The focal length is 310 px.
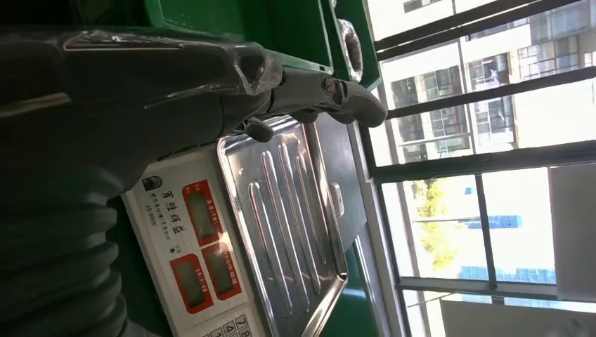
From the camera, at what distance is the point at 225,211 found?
345 millimetres
